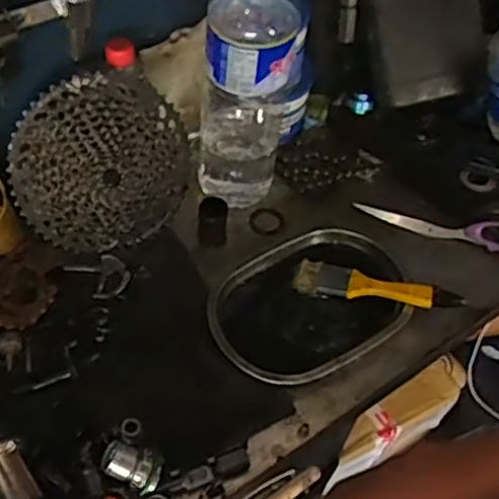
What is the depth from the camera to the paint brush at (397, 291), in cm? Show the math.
Edges: (296, 271), (465, 305)
True span across the view ≈ 18.3 cm
Span in the image = √((465 − 296)² + (305 − 271)²) = 172 px
Focal length ≈ 680 px
Distance from the camera = focal length × true span / span in the image = 680 × 18.3 / 172 = 72.3 cm
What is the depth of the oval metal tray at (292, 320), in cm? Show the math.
Edges: (223, 354), (393, 261)
True span across the view ≈ 20.5 cm
Span in the image = √((393 − 223)² + (354 − 261)²) = 194 px
Distance from the camera = focal length × true span / span in the image = 680 × 20.5 / 194 = 71.9 cm
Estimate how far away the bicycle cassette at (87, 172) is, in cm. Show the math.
Edges: (6, 160), (191, 160)
True span across the view ≈ 19.9 cm
Span in the image = 191 − 6 = 185 px
Distance from the camera = focal length × true span / span in the image = 680 × 19.9 / 185 = 73.1 cm
